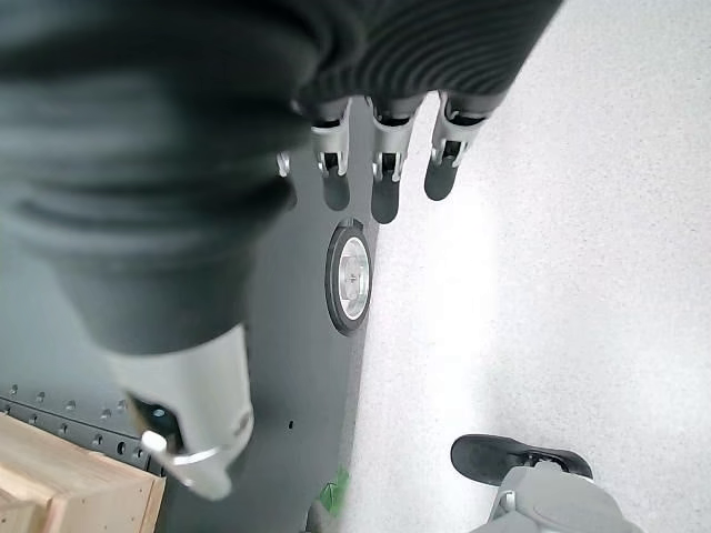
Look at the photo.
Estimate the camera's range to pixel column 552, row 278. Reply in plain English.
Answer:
Maybe 59.2 centimeters.
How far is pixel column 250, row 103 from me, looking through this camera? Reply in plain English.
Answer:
5.5 centimeters, roughly.
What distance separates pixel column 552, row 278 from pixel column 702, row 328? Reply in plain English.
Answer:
Straight line: 20.5 centimeters.
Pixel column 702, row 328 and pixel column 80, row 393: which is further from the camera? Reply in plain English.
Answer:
Pixel column 702, row 328 is deeper.
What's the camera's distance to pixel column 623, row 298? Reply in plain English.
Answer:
It's about 55.0 centimeters away.
